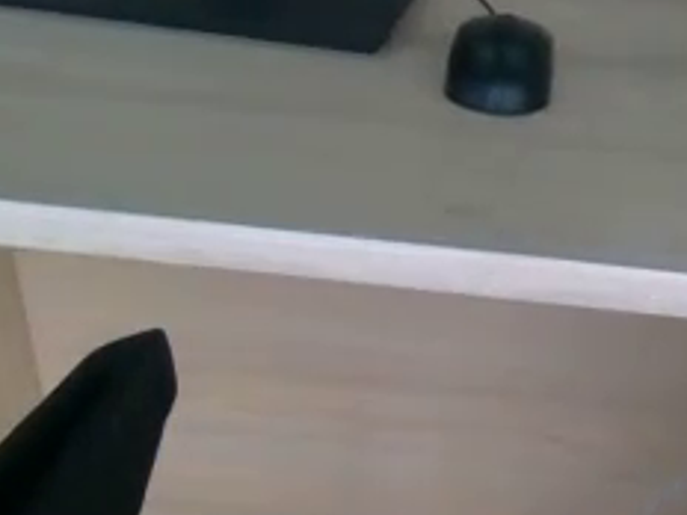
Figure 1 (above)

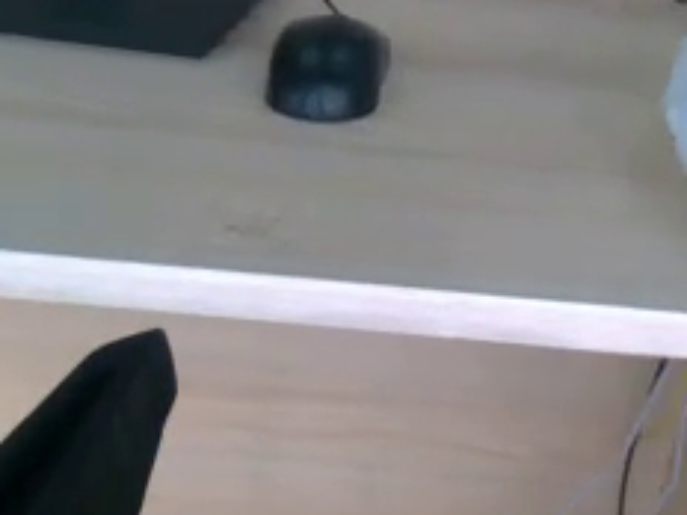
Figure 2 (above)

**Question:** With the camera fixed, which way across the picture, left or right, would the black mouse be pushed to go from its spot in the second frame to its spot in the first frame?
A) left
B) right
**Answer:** B

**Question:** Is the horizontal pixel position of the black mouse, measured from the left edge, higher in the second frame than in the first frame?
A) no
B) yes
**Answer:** A

